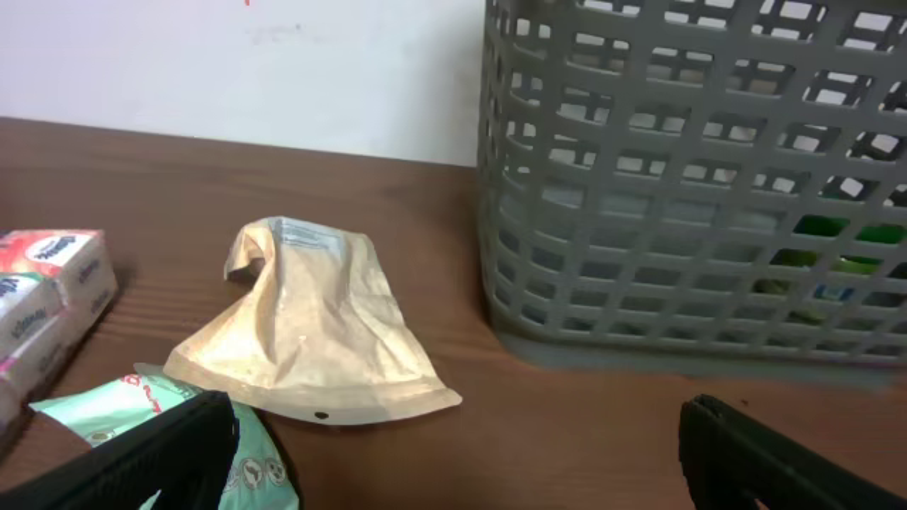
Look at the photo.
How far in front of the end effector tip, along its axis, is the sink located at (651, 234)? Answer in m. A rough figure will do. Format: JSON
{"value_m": null}
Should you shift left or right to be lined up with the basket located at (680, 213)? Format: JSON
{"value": "right"}
